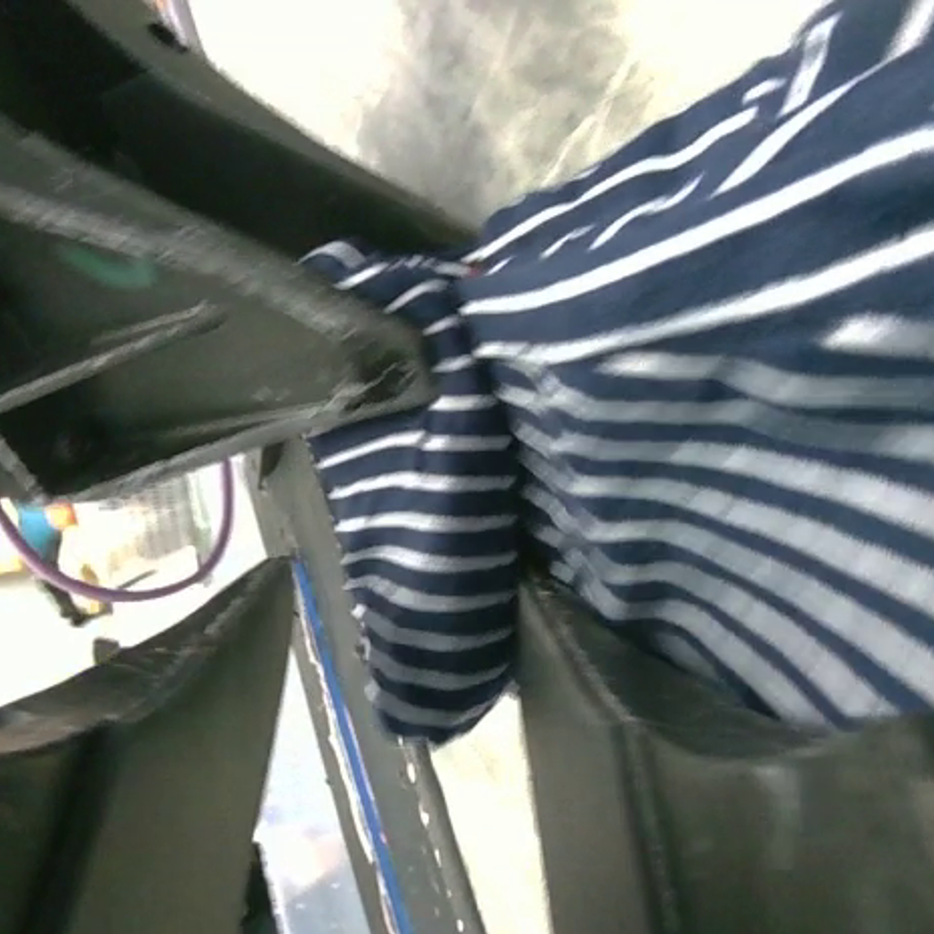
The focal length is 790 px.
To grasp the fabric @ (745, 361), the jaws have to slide right.
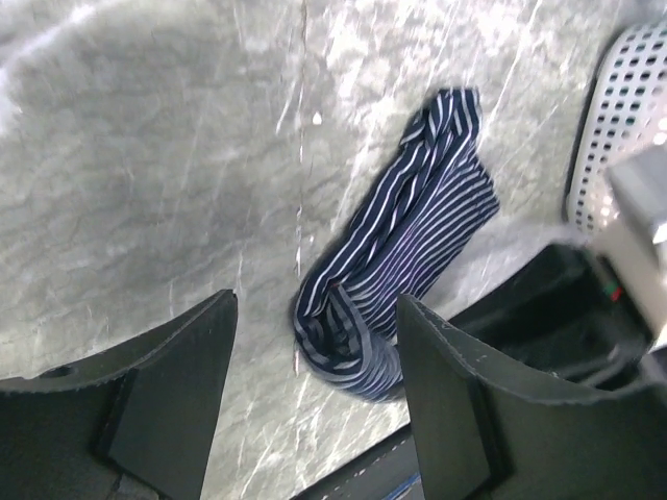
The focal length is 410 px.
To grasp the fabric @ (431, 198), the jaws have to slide right.
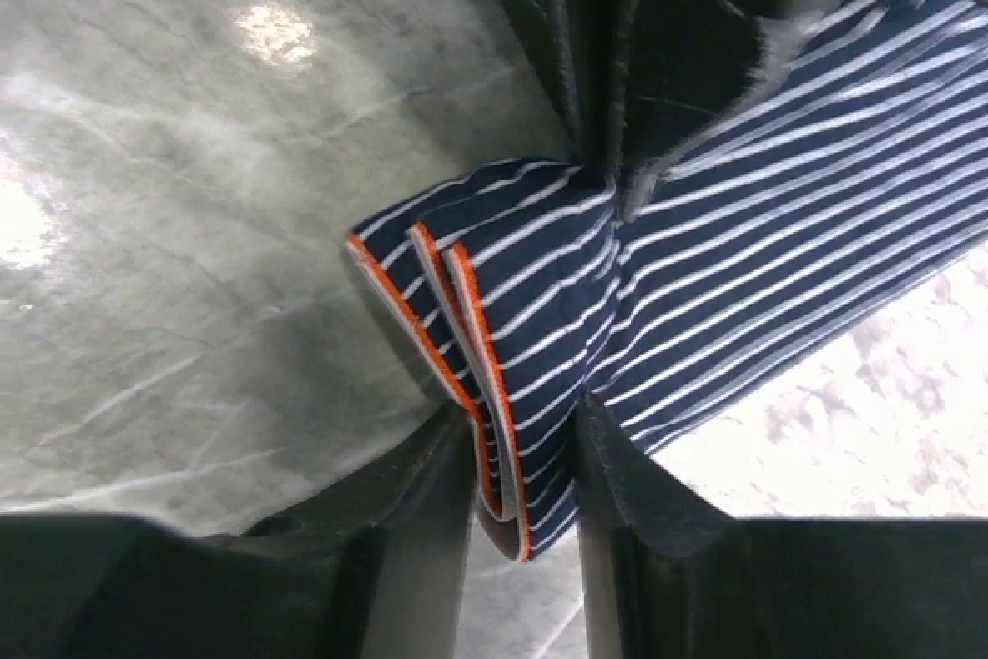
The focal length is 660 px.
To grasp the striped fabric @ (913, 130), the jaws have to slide right.
